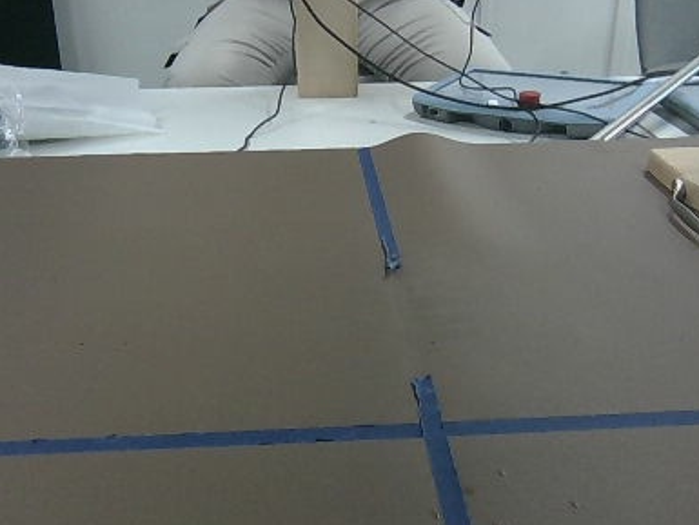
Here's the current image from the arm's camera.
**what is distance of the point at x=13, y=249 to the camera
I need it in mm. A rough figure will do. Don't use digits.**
Five hundred thirty-one millimetres

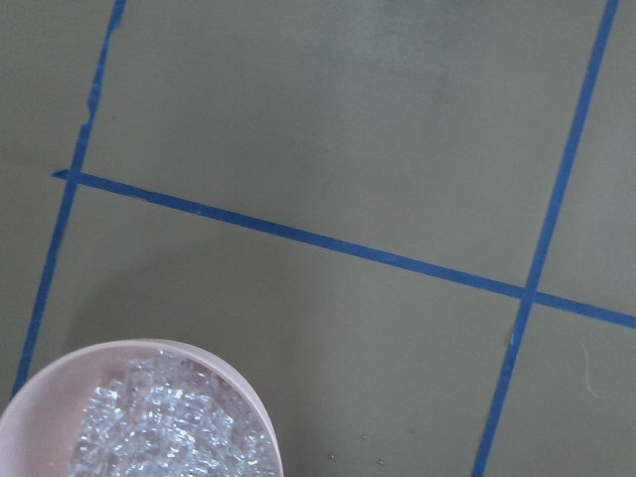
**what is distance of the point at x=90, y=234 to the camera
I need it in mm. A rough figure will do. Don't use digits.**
Four hundred millimetres

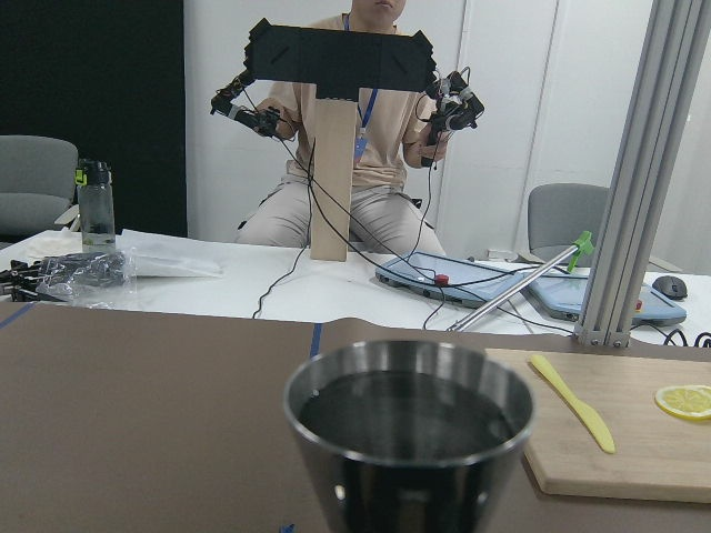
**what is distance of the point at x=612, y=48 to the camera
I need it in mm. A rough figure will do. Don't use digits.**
Two thousand four hundred twenty-eight millimetres

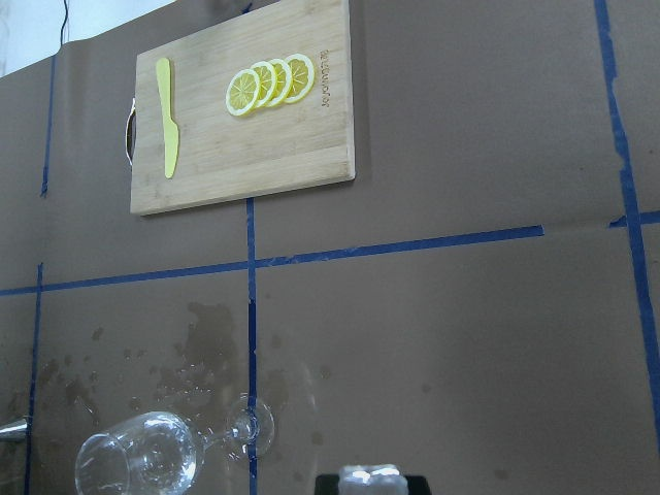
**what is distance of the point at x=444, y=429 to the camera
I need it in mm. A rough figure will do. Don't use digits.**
Four hundred fifty-two millimetres

